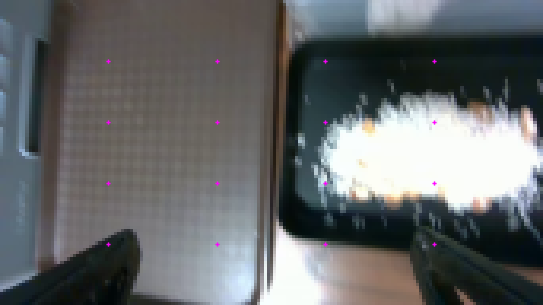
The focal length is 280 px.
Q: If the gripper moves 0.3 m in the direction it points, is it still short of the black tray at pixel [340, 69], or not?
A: No
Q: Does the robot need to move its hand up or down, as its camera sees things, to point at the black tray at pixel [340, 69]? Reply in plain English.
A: Go up.
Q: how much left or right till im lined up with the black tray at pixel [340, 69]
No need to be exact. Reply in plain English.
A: Estimate: 0.07 m right.
